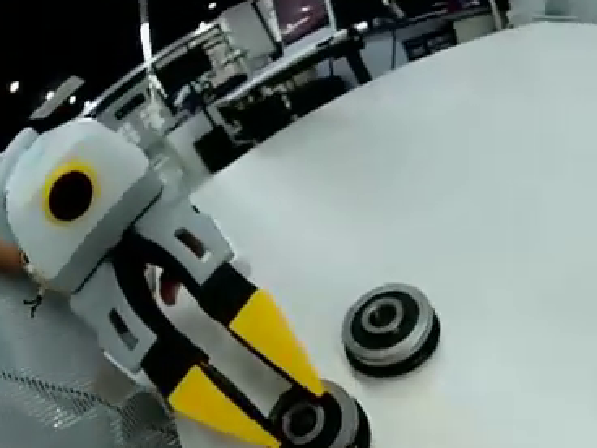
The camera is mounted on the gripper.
camera range to the point at (141,47) - 4.172 m
the point at (451,60) behind the point at (571,273) (depth) - 0.424 m
sensor-to-point at (257,440) distance - 0.112 m
